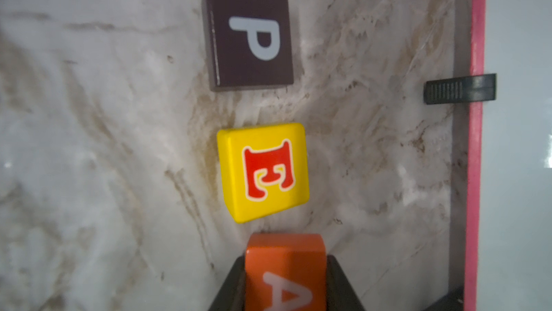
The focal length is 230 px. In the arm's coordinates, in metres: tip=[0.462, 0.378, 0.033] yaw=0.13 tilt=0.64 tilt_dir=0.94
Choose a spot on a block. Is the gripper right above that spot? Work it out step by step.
Block: at (286, 292)
Spot straight below the gripper: (287, 269)
Gap right in the image ≈ -0.005 m
Gap up in the image ≈ -0.002 m
Image right, in the arm's axes = (cos(yaw), sin(yaw)) = (cos(0.13), sin(0.13)) = (0.992, 0.130)
Image up, in the arm's axes = (-sin(yaw), cos(yaw)) = (-0.130, 0.992)
Move = gap right × image right + gap up × image up = -0.005 × (0.992, 0.130) + (-0.002) × (-0.130, 0.992) = (-0.005, -0.003) m
New position = tip + move = (0.462, 0.378) + (-0.005, -0.003) = (0.457, 0.375) m
Length of the move = √((-0.005)² + (-0.003)²) = 0.006 m
Lined up (within 0.02 m)? 0.006 < 0.02, so yes
